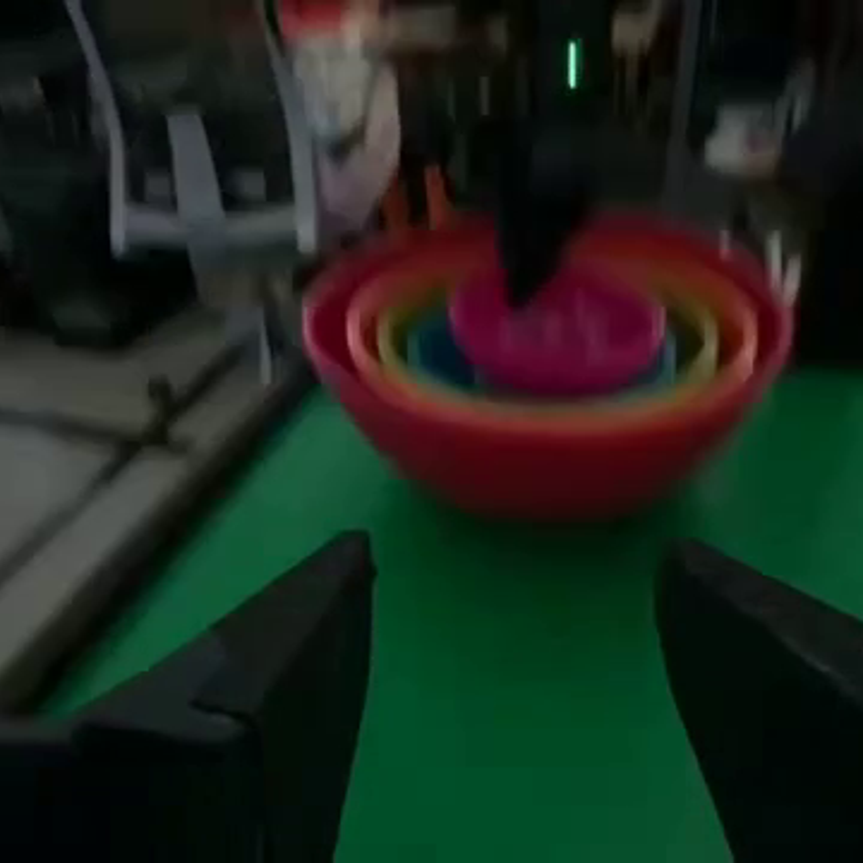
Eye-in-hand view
Suppose the red bowl @ (569,475) gets flicked horizontally so it crosses the whole picture before leaving. Does it go right or left? Return JSON. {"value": "left"}
If the image were rotated 180 degrees, which side would the pink bowl @ (569,346) be on, right or left? Return JSON. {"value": "left"}
